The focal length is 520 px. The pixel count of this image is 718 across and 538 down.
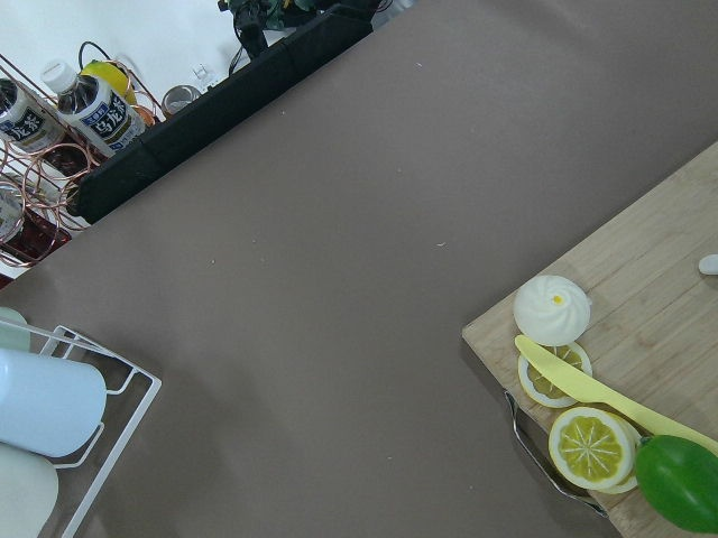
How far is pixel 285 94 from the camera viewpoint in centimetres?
59.9

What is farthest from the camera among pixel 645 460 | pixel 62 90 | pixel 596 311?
pixel 62 90

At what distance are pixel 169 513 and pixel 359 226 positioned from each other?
31.4 cm

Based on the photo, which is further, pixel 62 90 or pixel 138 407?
pixel 62 90

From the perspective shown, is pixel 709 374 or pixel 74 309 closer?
pixel 709 374

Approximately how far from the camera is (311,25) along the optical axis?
57.0cm

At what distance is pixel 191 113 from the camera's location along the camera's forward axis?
1.829 feet

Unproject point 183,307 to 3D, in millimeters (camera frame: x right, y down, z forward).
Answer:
(-177, 37, 526)

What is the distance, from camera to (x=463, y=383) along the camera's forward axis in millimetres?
452

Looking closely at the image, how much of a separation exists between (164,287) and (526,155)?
392mm

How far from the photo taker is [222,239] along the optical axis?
0.546 m

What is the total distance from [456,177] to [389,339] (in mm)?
177

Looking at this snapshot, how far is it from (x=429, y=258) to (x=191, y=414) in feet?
0.876

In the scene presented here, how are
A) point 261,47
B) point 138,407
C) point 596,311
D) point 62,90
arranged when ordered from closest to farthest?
1. point 596,311
2. point 138,407
3. point 62,90
4. point 261,47

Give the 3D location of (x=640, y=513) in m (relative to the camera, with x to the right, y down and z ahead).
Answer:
(0.206, 0.178, 0.380)

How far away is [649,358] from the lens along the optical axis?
42.0 cm

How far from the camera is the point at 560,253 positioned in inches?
18.78

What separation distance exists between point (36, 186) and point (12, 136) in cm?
8.2

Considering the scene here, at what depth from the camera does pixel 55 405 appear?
387 millimetres

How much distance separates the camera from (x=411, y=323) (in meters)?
0.479

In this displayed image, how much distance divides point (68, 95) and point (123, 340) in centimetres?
26.3

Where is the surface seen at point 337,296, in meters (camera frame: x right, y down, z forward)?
(-0.021, 0.024, 0.501)
